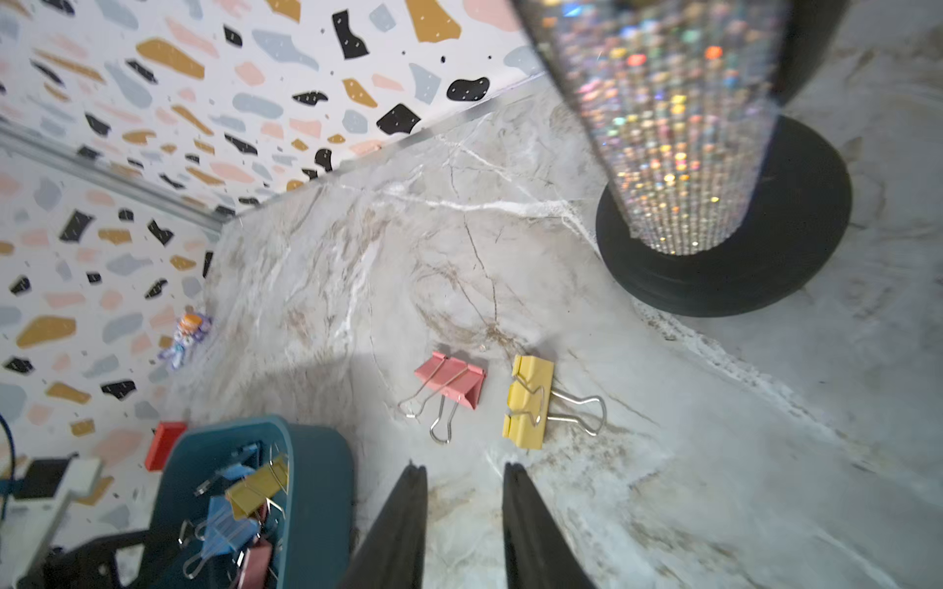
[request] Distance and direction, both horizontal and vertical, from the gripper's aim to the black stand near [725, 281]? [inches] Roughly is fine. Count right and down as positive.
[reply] +5, -1
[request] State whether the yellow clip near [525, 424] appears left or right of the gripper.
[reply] right
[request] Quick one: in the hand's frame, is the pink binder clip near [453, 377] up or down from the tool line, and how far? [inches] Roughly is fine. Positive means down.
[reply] +3
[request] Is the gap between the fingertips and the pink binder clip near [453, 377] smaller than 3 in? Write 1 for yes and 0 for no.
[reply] 0
